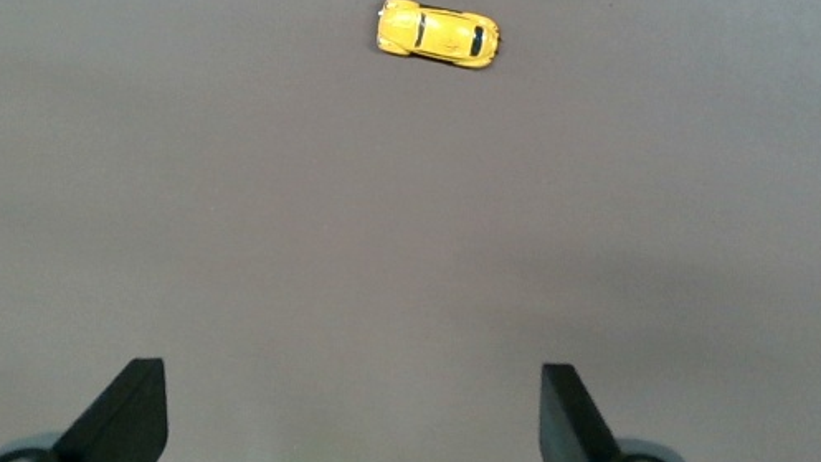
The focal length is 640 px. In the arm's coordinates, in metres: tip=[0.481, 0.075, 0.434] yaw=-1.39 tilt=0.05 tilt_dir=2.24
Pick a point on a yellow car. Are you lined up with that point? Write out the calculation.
Yellow car: pixel (460, 38)
Where the gripper would land: (404, 143)
Error right in the image ≈ 0.050 m
Error up in the image ≈ 0.096 m
Image right, in the arm's axes = (cos(yaw), sin(yaw)) = (cos(-1.39), sin(-1.39)) = (0.180, -0.984)
Image up, in the arm's axes = (-sin(yaw), cos(yaw)) = (0.984, 0.180)
Move = error right × image right + error up × image up = 0.050 × (0.180, -0.984) + 0.096 × (0.984, 0.180) = (0.103, -0.032) m
Goal = tip + move = (0.481, 0.075) + (0.103, -0.032) = (0.584, 0.043) m
Distance to move = √(0.103² + (-0.032)²) = 0.108 m
Lined up (within 0.02 m)? 0.108 ≥ 0.02, so no
